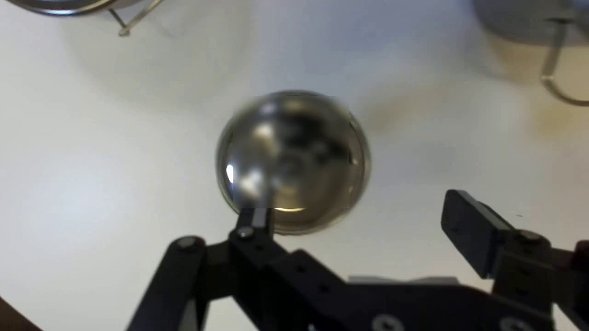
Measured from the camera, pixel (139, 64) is 0.19 m away.
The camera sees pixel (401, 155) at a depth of 0.20 m.
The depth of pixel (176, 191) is 0.22 m.
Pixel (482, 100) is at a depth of 0.19 m.
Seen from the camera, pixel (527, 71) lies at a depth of 0.18 m.
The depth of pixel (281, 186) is 0.19 m.
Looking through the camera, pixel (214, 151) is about 0.21 m away.
